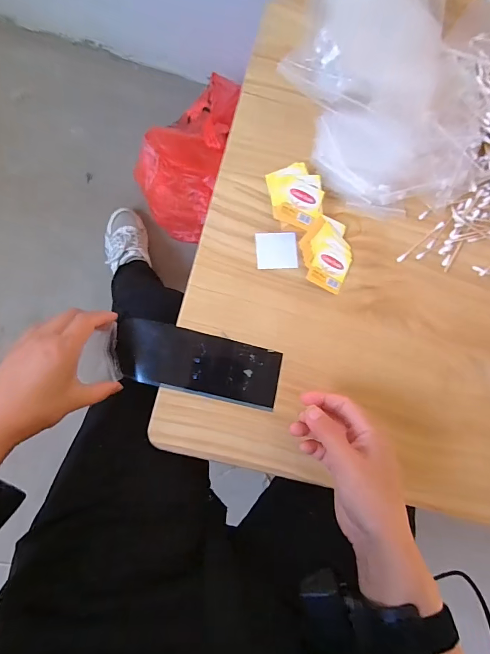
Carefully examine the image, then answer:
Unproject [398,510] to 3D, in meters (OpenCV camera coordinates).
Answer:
(0.113, 0.134, 0.272)

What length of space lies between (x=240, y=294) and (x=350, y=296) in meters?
0.119

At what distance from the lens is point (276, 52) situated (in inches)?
16.28

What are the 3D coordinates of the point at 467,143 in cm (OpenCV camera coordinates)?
(24.9, -20.5, 41.5)

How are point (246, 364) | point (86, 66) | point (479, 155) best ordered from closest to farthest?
point (246, 364)
point (479, 155)
point (86, 66)

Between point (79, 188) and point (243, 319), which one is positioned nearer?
point (243, 319)

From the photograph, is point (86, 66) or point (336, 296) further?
point (86, 66)

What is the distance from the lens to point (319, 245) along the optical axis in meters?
0.388

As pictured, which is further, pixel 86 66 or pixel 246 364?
pixel 86 66

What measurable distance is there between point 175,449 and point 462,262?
1.213ft

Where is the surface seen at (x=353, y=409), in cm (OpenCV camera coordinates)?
(9.4, 7.1, 32.2)

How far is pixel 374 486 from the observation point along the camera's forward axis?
0.891 ft

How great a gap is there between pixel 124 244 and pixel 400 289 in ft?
2.064

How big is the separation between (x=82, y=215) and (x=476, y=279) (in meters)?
0.845

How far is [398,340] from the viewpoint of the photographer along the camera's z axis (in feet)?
1.285

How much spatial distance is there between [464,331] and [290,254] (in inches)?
8.26

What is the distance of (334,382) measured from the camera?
38.5cm

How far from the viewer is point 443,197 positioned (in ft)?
1.372

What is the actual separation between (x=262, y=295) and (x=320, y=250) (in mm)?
77

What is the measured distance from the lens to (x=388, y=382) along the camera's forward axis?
38.6cm

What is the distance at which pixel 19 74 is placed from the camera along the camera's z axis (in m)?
0.874

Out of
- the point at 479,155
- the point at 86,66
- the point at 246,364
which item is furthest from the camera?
the point at 86,66

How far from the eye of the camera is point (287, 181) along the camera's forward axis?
1.236ft
